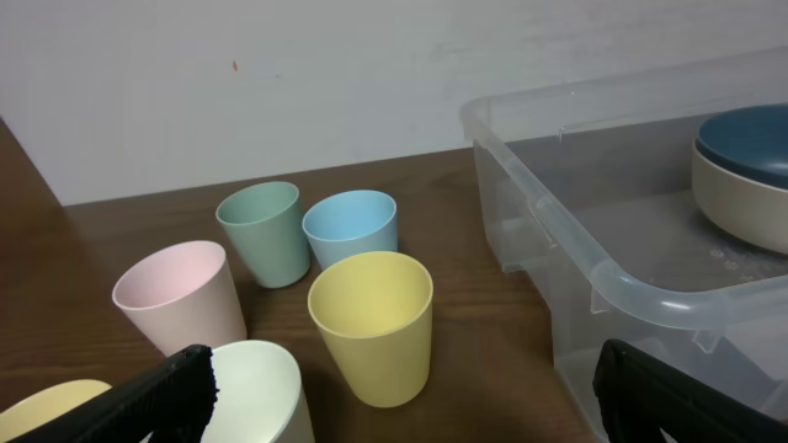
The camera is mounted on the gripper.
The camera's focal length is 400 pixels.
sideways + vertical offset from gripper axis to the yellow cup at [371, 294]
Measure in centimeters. Move 1.8 cm to the left and 9.9 cm down.
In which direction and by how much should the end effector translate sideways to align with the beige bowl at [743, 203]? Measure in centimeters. 27.1 cm to the right, more or less.
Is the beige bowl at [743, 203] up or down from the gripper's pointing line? In the end effector's frame, pointing straight at the beige bowl at [743, 203] requires the gripper to move down.
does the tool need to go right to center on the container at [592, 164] Yes
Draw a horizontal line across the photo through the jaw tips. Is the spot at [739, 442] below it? Yes.
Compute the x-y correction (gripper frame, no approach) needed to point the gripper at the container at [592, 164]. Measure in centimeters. To line the gripper up with the container at [592, 164] in its own frame, it should move 19.3 cm to the right and 4.9 cm down.
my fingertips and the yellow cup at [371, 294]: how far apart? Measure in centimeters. approx 19.1 cm
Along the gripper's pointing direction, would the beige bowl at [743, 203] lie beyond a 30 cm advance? No
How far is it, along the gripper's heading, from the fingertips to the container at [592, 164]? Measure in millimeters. 307 mm or so.
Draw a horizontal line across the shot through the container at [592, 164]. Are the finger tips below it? Yes.
